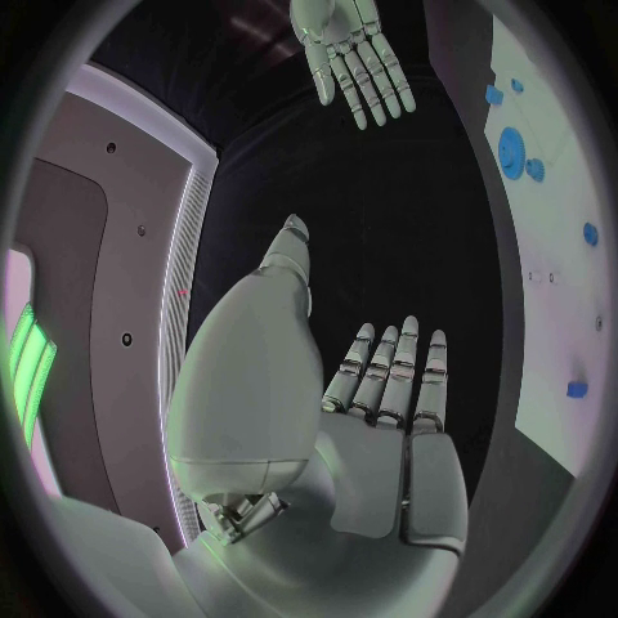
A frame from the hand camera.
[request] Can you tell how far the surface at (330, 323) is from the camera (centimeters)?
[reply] Approximately 57.8 centimeters.
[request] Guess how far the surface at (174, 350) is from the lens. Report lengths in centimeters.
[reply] 110.5 centimeters, roughly.
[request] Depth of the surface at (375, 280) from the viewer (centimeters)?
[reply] 51.3 centimeters from the camera.
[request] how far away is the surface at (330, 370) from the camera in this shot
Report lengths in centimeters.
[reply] Maybe 56.7 centimeters.
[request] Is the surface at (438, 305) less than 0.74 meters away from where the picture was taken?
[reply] Yes
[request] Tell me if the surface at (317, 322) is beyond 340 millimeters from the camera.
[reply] Yes
